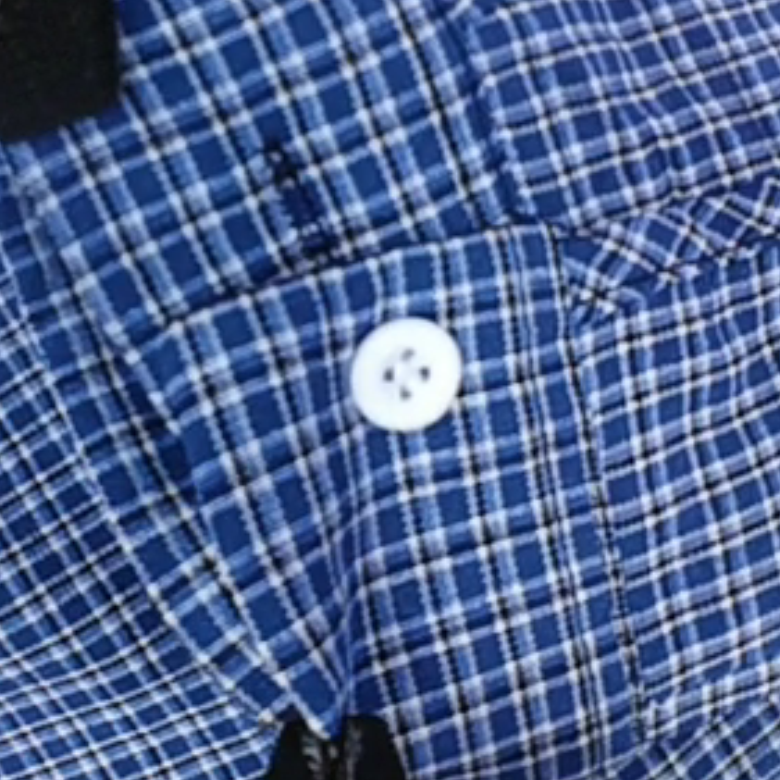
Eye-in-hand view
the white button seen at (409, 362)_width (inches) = 0.5
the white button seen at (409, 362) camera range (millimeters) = 104
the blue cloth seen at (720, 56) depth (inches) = 4.7
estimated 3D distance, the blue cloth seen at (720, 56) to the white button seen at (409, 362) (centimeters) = 6.3
